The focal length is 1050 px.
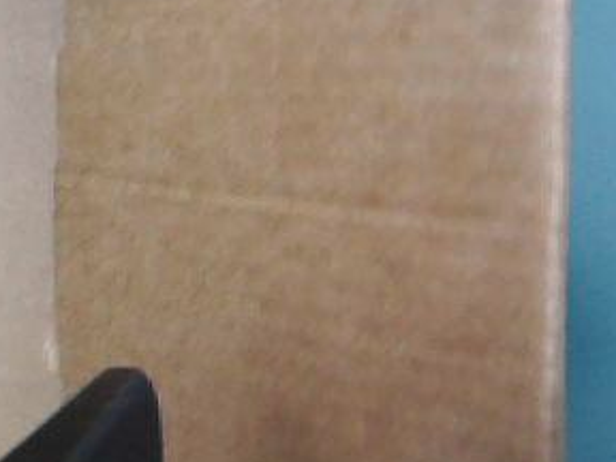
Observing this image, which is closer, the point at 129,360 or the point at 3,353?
the point at 129,360

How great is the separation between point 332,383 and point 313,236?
20mm

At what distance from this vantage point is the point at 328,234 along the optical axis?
14.5 cm

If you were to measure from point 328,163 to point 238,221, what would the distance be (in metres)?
0.02

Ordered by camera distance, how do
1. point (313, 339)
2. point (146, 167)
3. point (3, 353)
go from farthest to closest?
point (3, 353)
point (146, 167)
point (313, 339)

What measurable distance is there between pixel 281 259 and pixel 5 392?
115 millimetres

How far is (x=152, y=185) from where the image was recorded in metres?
0.18

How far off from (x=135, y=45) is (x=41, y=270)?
79 millimetres

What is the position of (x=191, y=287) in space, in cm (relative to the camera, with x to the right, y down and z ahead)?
(-1.8, 0.9, 17.0)

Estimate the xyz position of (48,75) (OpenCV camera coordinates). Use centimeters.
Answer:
(-5.8, -3.5, 24.0)

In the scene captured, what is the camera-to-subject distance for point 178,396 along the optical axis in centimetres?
17.3

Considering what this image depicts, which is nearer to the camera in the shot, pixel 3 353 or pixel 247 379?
pixel 247 379

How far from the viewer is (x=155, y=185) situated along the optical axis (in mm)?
177

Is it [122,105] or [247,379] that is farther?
[122,105]

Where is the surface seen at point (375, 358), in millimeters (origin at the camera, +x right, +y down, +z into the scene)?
(9, 17, 139)

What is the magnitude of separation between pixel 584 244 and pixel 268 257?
9.7 cm

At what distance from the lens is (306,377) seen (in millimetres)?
149

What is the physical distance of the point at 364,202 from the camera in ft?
0.46

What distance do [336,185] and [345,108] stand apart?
0.035 feet

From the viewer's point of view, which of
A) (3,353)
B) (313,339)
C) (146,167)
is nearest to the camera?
(313,339)

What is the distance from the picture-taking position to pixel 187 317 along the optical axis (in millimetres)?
171

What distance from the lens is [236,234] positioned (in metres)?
0.16

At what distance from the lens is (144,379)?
0.12m
